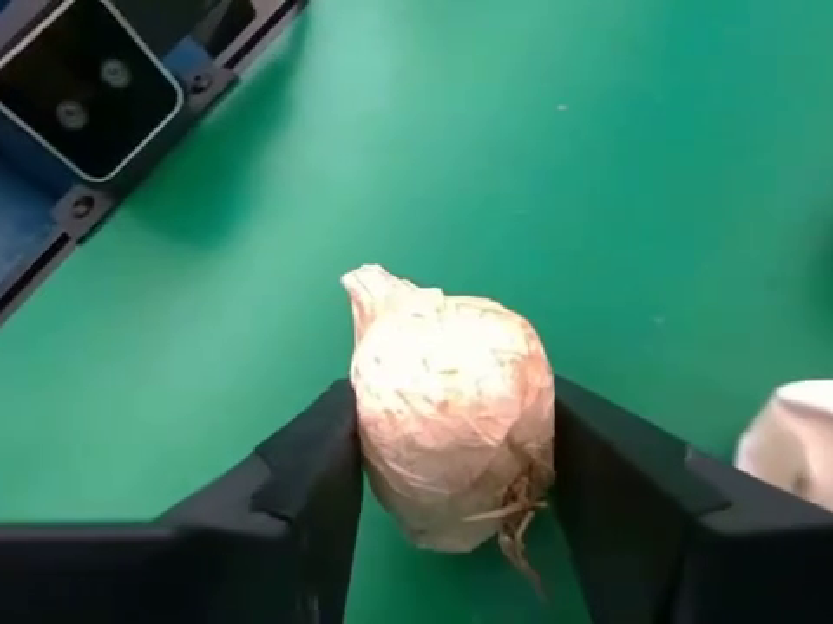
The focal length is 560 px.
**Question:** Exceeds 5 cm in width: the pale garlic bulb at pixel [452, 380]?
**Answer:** Nope

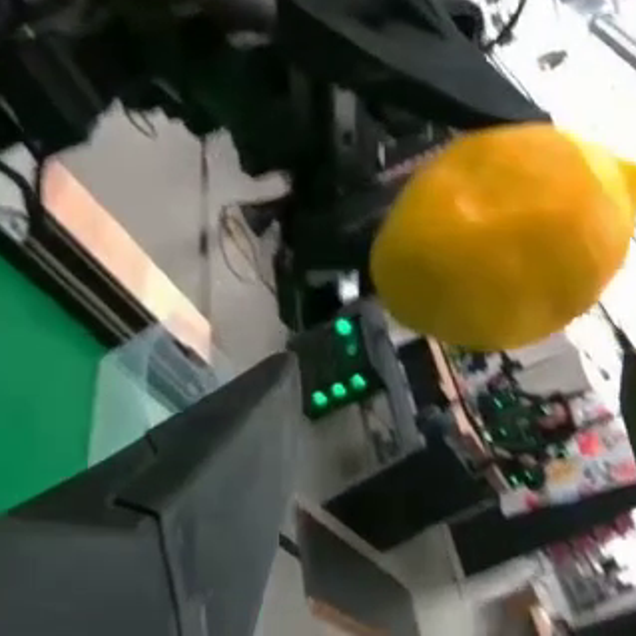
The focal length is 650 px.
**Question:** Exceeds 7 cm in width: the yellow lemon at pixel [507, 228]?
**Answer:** Nope

